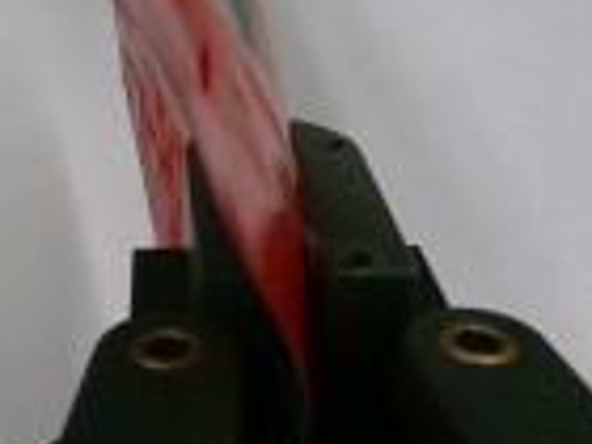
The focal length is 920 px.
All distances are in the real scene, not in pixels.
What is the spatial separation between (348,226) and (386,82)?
0.24 m

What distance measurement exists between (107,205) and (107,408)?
0.23 metres

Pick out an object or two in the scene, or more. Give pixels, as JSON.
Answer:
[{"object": "red film", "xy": [179, 6]}]

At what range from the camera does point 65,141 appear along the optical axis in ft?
0.97

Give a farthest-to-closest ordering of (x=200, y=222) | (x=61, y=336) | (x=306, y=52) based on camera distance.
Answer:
(x=306, y=52)
(x=61, y=336)
(x=200, y=222)

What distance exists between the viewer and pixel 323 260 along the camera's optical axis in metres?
0.08

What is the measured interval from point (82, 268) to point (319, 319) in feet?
0.68

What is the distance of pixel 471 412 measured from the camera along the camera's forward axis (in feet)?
0.22

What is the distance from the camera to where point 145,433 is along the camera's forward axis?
2.52 inches

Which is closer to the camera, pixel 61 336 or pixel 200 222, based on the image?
pixel 200 222

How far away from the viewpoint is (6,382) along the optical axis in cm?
26.4

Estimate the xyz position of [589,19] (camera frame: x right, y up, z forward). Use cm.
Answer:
(10.7, 7.6, 34.8)

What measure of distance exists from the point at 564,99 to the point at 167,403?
0.950 feet

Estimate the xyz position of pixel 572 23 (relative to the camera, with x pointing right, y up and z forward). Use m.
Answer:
(0.101, 0.074, 0.347)

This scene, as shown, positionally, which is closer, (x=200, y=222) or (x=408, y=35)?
(x=200, y=222)

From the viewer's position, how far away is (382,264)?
0.08 meters

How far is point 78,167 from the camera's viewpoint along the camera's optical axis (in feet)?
0.96

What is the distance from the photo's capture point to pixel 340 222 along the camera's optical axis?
0.09 m
